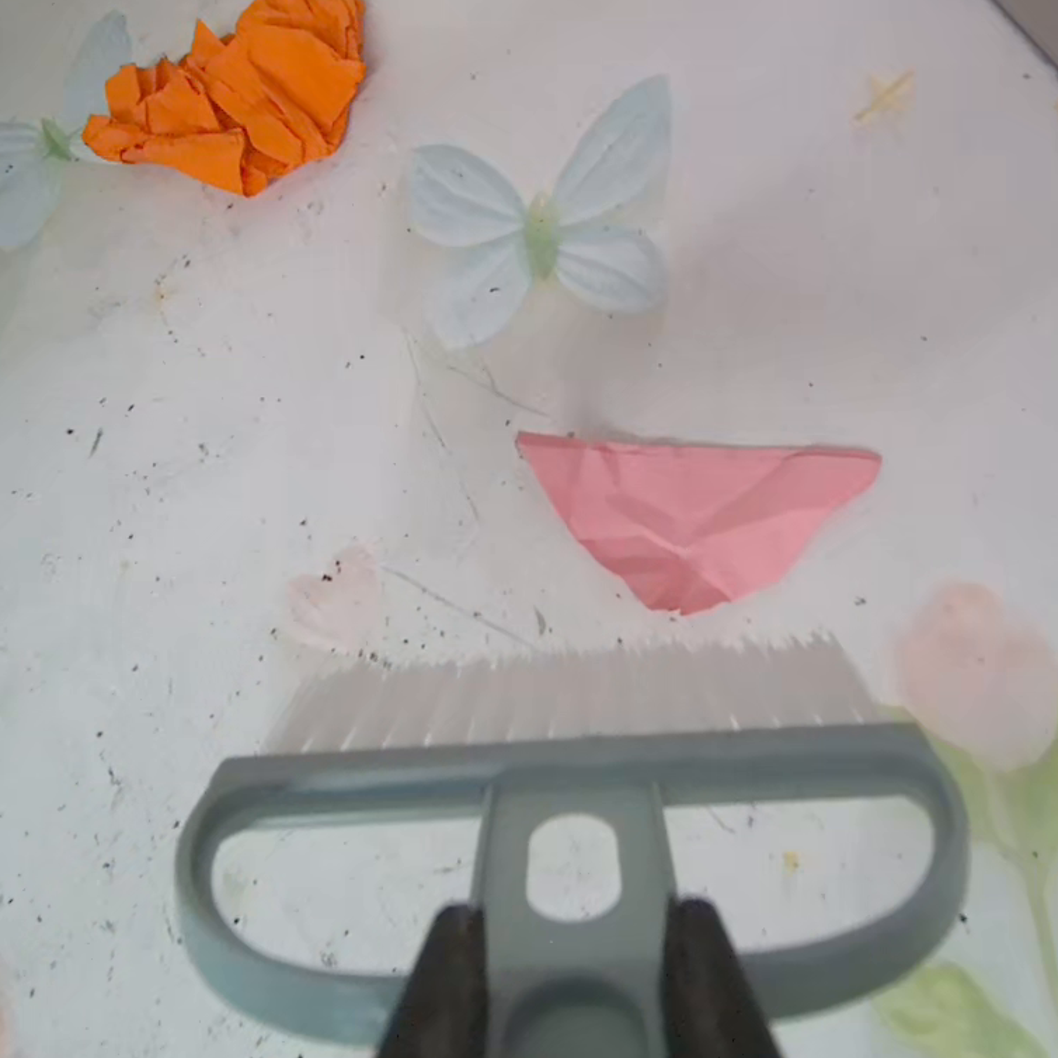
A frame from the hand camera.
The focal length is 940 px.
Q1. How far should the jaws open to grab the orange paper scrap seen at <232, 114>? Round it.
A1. 10 cm

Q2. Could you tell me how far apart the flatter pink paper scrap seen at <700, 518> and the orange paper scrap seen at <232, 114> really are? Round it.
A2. 24 cm

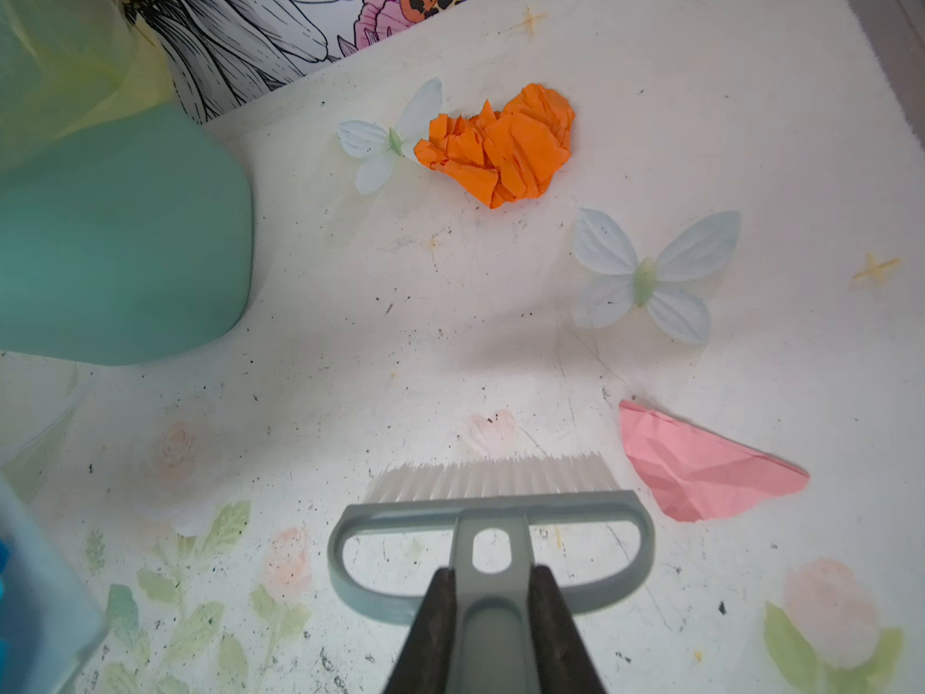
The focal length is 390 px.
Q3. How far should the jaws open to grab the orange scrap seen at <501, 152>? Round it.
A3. 10 cm

